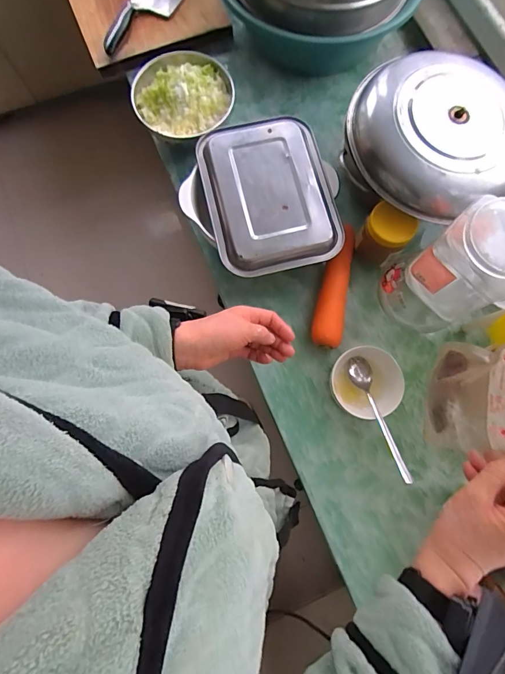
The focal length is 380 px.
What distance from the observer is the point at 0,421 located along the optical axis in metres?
0.154

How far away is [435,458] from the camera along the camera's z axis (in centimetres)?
60.2

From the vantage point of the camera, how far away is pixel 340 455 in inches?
23.58

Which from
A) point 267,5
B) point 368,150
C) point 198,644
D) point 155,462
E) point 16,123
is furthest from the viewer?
point 16,123

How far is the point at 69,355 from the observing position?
238 mm

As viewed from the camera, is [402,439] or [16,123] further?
[16,123]

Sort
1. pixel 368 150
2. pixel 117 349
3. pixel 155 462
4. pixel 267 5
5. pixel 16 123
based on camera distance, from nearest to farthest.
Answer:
pixel 155 462 < pixel 117 349 < pixel 368 150 < pixel 267 5 < pixel 16 123

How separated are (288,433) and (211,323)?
247mm

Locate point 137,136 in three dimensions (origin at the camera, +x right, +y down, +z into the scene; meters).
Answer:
(-0.504, -0.891, 1.676)

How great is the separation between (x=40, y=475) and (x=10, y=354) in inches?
3.27

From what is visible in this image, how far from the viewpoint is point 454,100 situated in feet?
1.647

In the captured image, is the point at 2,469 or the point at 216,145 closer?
the point at 2,469

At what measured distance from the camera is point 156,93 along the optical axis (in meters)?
0.631

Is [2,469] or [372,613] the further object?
[372,613]

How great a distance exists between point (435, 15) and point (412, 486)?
2.881ft

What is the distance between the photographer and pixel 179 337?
431 mm

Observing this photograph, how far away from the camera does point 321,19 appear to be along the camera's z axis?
60.1 centimetres

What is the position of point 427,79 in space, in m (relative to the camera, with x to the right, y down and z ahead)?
(0.246, -0.361, 0.508)

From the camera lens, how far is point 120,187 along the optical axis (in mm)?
1832

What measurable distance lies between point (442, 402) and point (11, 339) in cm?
45.5

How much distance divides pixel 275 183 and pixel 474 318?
39.1 centimetres

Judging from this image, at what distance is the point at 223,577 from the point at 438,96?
24.09 inches

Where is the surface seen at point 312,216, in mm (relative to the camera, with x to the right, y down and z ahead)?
(92, -184, 566)
